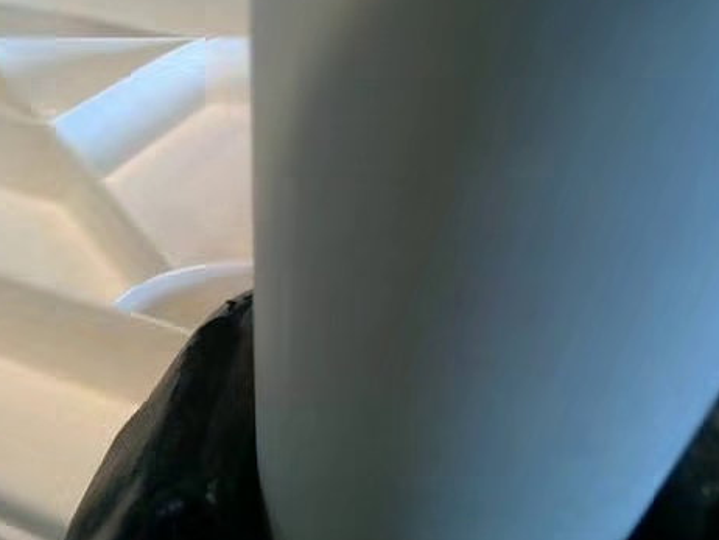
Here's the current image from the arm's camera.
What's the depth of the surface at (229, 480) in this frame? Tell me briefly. Estimated at 5.9 cm.
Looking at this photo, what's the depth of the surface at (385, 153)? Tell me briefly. Maybe 4.4 cm.
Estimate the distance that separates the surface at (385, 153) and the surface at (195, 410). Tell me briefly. approx 3.4 cm
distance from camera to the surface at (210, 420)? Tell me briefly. 6.1 cm or so.
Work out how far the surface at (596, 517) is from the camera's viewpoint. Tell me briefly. Its depth is about 5.4 cm.
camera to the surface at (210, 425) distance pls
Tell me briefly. It's 6.1 cm away.
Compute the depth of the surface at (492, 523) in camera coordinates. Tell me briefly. The camera is 5.1 cm from the surface at (492, 523).
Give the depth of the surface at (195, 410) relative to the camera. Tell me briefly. The camera is 6.2 cm from the surface at (195, 410).
